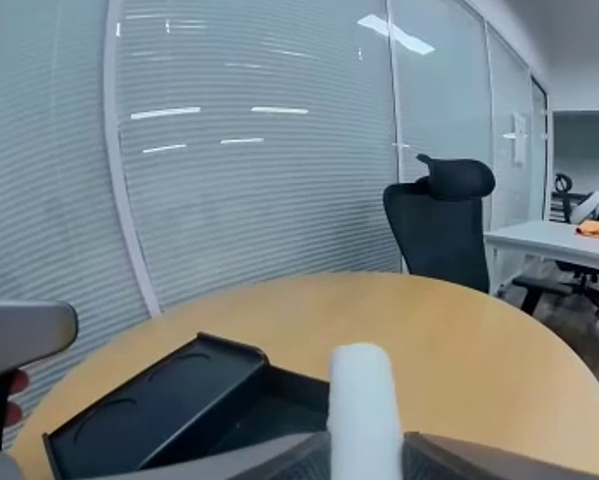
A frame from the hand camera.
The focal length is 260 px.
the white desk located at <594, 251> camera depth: 664 millimetres
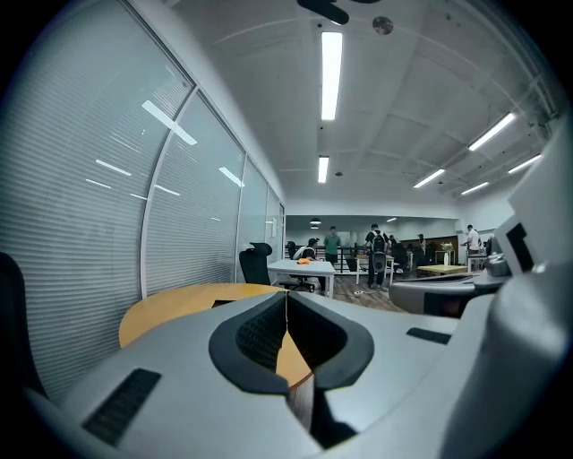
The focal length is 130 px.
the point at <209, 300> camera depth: 639 millimetres
